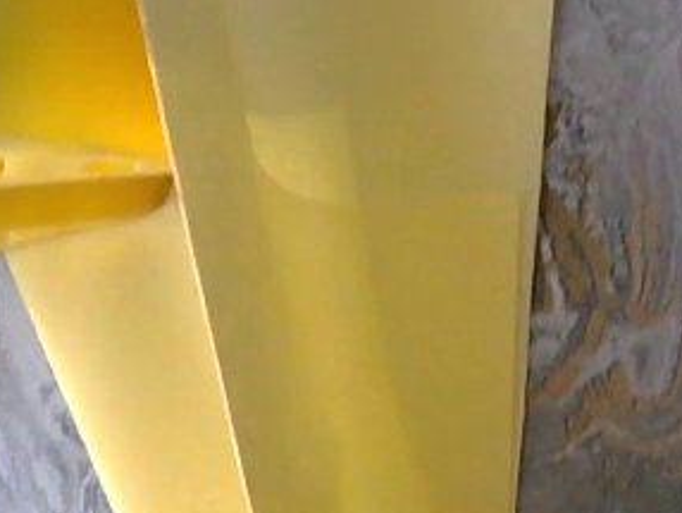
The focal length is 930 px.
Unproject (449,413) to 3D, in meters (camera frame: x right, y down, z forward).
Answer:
(0.012, 0.017, 0.103)

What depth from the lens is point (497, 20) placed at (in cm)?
11.0

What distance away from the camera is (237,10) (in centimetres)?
11.8

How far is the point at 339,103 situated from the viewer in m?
0.114

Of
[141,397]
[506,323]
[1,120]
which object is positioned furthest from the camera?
[141,397]

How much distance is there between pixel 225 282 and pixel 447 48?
0.038 metres

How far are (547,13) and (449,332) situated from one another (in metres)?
0.039

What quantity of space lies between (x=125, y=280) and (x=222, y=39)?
0.041 meters

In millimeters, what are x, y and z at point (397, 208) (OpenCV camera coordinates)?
(7, -6, 110)

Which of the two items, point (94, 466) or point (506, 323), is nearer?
point (506, 323)

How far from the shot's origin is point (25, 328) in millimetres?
151

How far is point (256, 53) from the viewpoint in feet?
0.384

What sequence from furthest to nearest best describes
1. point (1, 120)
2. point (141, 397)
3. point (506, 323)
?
point (141, 397), point (506, 323), point (1, 120)

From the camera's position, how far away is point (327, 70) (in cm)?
11.5

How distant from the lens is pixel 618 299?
9.8 cm

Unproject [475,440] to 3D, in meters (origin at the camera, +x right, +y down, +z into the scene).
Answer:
(0.015, 0.020, 0.102)

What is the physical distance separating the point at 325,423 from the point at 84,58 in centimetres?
4.7

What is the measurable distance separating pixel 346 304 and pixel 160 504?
0.041 metres

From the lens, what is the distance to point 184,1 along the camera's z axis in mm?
111

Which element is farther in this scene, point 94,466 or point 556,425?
point 94,466

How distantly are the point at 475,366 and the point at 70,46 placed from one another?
5.3 cm

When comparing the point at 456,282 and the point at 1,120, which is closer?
the point at 1,120

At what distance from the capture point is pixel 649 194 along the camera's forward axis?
9.8 cm
